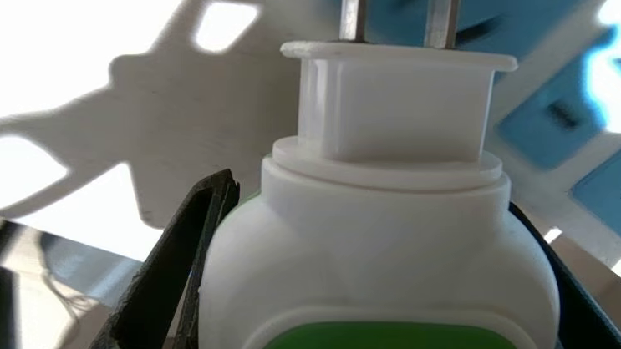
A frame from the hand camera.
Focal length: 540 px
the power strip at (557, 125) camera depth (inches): 5.8
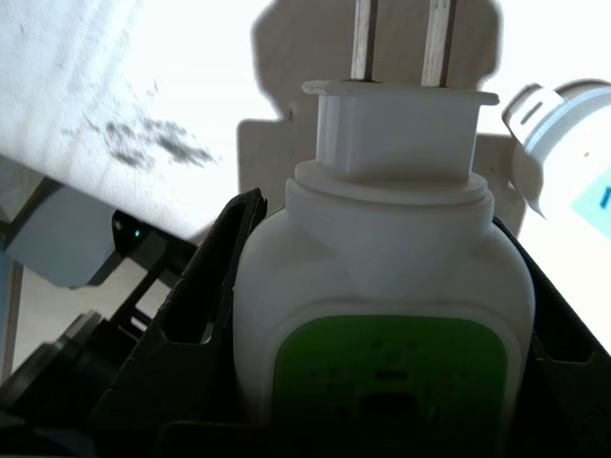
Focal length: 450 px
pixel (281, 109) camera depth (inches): 7.9
